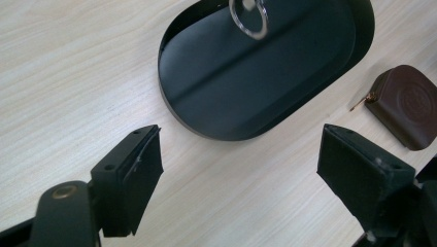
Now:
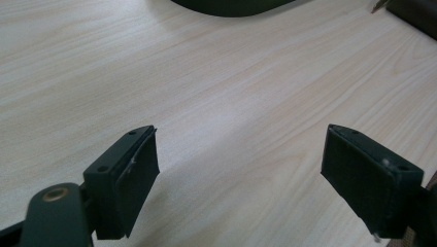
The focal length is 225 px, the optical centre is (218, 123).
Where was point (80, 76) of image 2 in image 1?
hidden
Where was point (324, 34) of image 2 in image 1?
[305, 144]
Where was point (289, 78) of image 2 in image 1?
[270, 194]
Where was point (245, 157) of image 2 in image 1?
out of view
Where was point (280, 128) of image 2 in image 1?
[259, 235]
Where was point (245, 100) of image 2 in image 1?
[239, 218]
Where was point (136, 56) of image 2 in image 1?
[167, 193]
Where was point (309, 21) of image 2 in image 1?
[296, 131]
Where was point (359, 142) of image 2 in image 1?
on the gripper
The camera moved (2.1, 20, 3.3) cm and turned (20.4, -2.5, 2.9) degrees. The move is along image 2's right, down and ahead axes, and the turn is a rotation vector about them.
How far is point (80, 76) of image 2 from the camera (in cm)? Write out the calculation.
Match in image 1: hidden, so can't triangulate
Depth: about 14.5 cm
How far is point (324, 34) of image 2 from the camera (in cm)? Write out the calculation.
Match in image 1: (305, 144)
Lens distortion: small
Without the rotation = (305, 144) rotated by (-20.4, 2.5, -2.9) degrees = (329, 227)
Disparity in y = 227 - 34 = 193 px
Pixels from centre = 227 - 123 = 104 px
Depth = (focal length * move down - pixels from centre * move ahead) / disparity = (225 * 20 - 104 * 3.3) / 193 = (4500 - 343.2) / 193 = 4156.8 / 193 = 21.5 cm
